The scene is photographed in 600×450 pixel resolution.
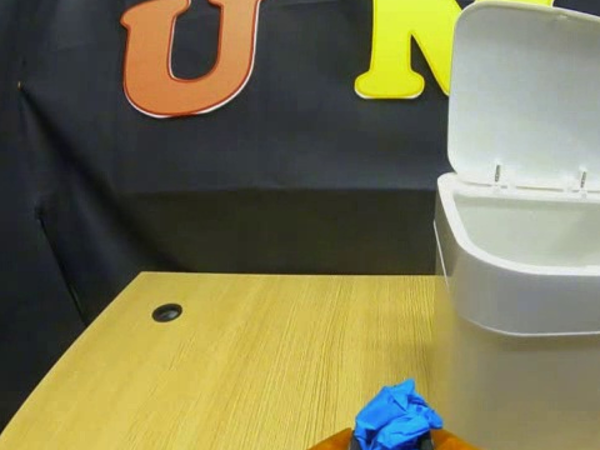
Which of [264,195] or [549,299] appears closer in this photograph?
[549,299]

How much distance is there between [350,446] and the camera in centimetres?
11.9

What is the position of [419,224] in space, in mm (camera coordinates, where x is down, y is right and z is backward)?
(-3, 192, -627)

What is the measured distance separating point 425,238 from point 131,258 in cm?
55.9

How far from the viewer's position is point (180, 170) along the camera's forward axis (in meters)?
0.660

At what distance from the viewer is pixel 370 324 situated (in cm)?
54.5

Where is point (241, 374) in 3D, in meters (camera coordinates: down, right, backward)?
(0.205, -0.080, -0.463)

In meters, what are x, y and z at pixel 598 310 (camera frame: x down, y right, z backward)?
(0.048, 0.152, -0.159)

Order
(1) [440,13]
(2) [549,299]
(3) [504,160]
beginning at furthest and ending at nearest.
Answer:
(1) [440,13] > (3) [504,160] > (2) [549,299]

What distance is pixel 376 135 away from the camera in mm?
588

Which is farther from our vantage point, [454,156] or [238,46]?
[238,46]

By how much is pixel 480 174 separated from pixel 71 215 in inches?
28.92

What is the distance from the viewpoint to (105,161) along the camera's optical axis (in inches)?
26.51

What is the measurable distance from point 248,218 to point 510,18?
0.520 metres

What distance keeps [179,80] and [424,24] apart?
398 mm

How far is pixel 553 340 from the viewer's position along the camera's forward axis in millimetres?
176

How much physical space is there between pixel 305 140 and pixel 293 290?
275mm

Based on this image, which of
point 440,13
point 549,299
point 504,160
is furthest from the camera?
point 440,13

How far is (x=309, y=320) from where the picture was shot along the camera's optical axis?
567 millimetres

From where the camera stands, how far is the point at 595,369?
17.7 centimetres

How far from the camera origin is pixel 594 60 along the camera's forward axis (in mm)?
247

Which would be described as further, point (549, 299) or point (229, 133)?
point (229, 133)

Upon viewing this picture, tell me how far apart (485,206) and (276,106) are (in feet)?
1.282
